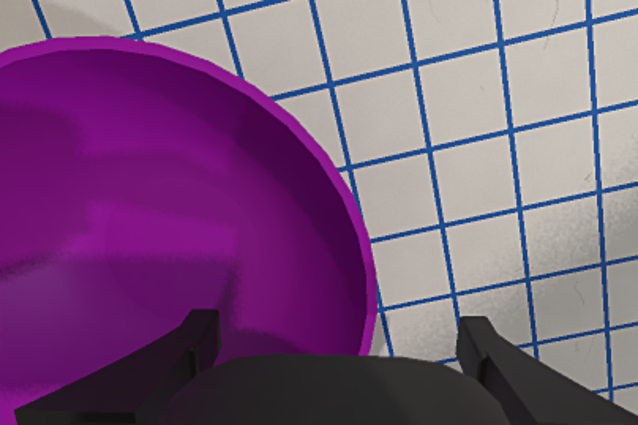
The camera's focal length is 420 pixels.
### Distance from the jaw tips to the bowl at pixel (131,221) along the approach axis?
I'd say 5.0 cm.

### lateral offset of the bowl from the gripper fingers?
Approximately 7.9 cm to the left.

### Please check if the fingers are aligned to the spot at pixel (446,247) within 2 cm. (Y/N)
N

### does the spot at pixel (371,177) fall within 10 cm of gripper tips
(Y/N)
Y

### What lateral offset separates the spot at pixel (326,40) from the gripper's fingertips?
Just about 0.5 cm to the left.

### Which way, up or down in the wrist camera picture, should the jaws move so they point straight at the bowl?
Up.

